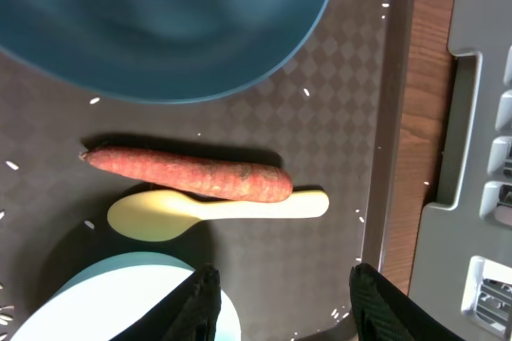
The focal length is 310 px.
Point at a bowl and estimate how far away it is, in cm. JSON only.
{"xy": [155, 51], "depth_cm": 17.6}
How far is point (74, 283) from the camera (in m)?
0.150
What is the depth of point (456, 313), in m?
0.296
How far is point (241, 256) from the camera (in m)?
0.233
